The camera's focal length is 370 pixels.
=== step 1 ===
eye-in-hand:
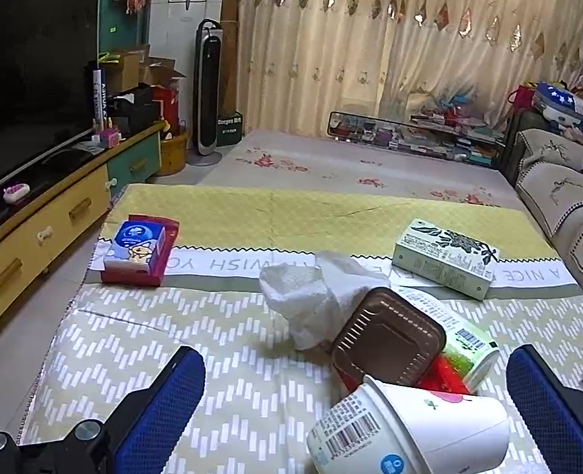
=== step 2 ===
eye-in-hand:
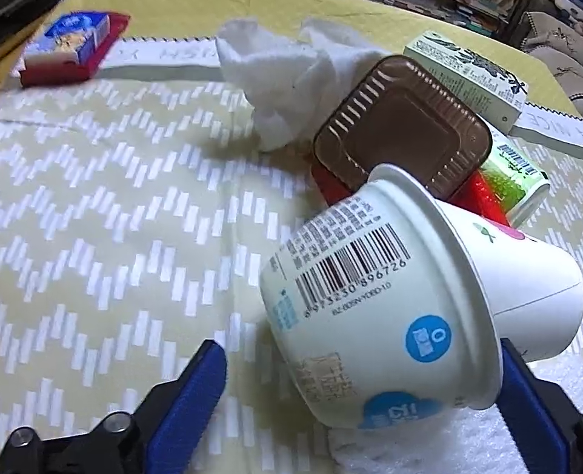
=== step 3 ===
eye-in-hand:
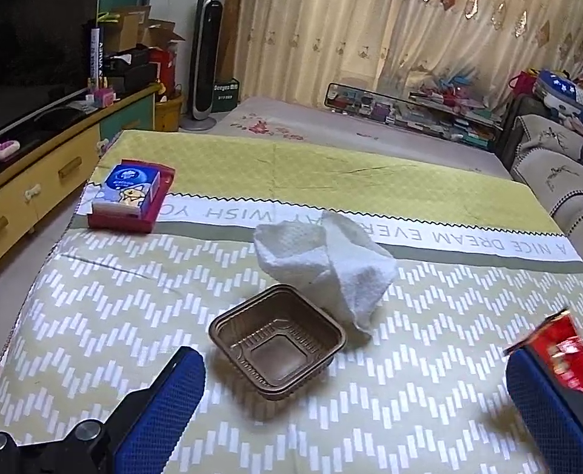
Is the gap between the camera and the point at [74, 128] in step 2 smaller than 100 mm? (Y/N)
N

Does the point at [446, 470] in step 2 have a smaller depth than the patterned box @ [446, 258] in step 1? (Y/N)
Y

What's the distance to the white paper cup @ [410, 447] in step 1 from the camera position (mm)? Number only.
160

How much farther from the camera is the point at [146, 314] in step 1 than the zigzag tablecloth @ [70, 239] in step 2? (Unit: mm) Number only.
168

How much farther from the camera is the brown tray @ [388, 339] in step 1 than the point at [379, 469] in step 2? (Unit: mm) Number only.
121

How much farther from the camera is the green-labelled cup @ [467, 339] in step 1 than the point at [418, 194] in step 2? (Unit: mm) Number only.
159

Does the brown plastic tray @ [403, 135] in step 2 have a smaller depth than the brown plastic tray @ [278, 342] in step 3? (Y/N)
Y

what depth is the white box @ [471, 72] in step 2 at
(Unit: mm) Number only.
277

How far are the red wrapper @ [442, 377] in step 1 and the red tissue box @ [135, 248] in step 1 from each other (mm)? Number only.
315

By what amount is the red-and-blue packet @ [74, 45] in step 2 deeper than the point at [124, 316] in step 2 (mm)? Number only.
74

